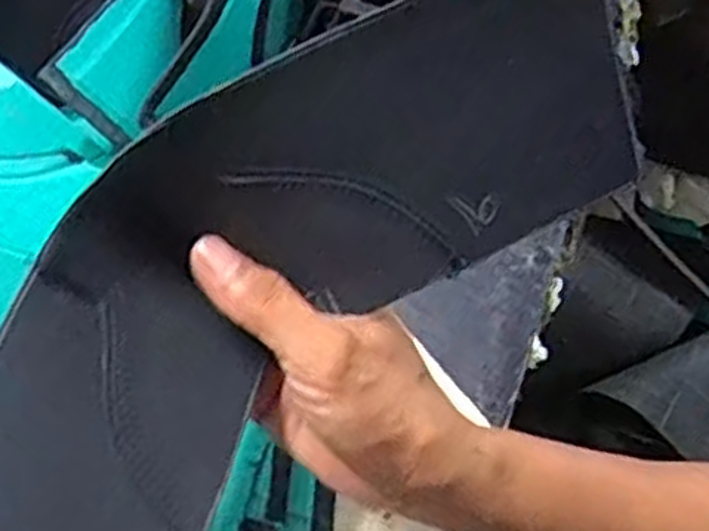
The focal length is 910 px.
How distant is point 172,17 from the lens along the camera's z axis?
490 millimetres

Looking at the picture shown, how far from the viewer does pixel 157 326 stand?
0.302 m

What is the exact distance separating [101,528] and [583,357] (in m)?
0.668

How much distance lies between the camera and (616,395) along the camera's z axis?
81.0cm

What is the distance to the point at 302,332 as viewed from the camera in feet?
0.987

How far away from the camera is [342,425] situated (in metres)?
0.300

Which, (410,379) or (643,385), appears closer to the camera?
(410,379)

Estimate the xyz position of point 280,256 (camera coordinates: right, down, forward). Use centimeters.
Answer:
(-2.5, -0.2, 31.0)

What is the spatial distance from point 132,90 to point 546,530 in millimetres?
279

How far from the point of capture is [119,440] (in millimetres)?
281

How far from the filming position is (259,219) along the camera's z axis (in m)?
0.304

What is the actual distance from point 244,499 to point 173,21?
9.96 inches

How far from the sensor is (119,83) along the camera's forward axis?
1.440 feet

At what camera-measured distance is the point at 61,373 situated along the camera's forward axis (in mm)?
275

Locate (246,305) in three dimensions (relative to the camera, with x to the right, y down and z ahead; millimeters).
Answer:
(-36, 14, 305)

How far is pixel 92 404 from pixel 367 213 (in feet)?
0.341

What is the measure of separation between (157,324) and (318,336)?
0.175 ft

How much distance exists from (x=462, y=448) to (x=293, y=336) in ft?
0.241

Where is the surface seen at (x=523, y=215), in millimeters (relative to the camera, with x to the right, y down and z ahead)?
(51, -15, 275)
